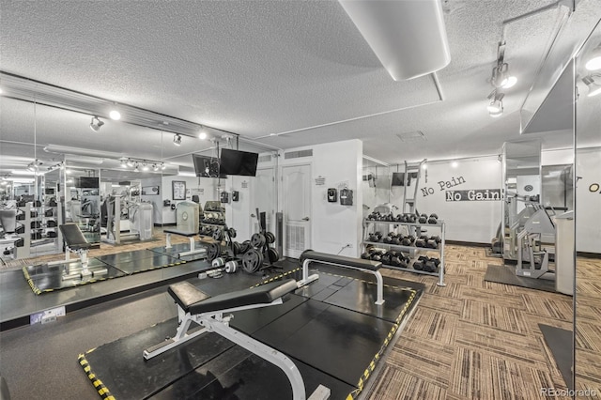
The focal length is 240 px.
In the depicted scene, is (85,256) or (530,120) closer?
(530,120)

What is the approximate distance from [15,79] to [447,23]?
13.1 ft

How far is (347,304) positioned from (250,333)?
1.37m

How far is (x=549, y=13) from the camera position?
161cm

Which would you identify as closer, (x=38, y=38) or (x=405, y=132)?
(x=38, y=38)

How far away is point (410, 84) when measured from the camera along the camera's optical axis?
2668 mm

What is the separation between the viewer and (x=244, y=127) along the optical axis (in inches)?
170

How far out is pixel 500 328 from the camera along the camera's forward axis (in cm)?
276

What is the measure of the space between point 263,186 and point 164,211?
229 centimetres

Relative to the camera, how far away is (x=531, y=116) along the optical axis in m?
3.08

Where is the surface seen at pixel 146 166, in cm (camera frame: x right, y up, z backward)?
(-283, 61, -441)

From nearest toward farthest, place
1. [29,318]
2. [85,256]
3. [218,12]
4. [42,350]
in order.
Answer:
[218,12]
[42,350]
[29,318]
[85,256]

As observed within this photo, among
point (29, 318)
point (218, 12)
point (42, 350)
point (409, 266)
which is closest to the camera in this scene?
point (218, 12)

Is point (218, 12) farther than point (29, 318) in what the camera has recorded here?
No

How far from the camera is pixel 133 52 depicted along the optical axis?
205 cm

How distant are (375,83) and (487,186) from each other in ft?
21.0

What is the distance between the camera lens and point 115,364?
2.05 meters

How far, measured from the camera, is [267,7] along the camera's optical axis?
5.24 ft

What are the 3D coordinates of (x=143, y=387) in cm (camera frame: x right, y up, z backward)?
(-119, -142, -181)

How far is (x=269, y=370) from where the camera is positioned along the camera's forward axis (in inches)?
79.1

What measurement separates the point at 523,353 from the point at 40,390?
163 inches

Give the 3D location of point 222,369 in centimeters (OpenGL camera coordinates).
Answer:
(-66, -142, -201)

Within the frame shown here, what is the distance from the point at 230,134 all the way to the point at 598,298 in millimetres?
5773
